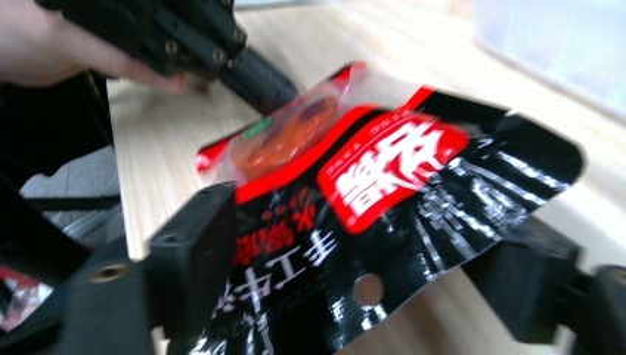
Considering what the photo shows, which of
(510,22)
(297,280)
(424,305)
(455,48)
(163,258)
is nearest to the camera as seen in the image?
(163,258)

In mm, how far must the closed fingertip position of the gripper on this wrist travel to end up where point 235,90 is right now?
106

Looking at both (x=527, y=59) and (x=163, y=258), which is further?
(x=527, y=59)

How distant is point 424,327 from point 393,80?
0.128m

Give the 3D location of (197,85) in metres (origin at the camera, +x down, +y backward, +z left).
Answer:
(-0.072, -0.250, 0.090)

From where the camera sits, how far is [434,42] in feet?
0.622

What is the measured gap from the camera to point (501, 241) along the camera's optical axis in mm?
72

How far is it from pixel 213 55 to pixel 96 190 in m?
1.274

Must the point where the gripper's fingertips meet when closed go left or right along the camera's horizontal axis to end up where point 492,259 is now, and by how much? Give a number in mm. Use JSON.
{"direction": "right", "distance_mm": 34}

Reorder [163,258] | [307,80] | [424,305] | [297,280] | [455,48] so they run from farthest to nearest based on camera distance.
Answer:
[307,80] > [455,48] > [424,305] > [297,280] > [163,258]

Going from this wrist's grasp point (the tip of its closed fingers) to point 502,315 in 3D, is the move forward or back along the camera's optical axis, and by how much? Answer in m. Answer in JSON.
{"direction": "back", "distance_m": 0.039}

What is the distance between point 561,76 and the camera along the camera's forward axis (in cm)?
13.9

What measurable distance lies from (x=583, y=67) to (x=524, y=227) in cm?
9.7

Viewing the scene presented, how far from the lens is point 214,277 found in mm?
79

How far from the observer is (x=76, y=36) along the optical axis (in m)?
0.151

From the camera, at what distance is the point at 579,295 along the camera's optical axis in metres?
0.061

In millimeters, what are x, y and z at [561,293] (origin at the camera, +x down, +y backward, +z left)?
(23, -64, -50)

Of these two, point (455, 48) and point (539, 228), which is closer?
point (539, 228)

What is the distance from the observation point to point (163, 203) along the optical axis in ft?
0.631

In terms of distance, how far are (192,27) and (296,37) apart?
0.095 meters

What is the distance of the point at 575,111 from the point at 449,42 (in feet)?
0.252

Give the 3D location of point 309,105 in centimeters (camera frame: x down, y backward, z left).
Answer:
(-3.5, -15.9, 0.2)

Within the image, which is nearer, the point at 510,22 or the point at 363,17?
the point at 510,22

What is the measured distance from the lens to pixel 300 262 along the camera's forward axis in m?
0.091

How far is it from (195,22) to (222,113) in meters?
0.066

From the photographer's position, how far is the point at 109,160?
1.256 m

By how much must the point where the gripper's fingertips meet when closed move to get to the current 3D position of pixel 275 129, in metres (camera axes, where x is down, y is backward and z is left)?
(-0.030, -0.047, 0.027)
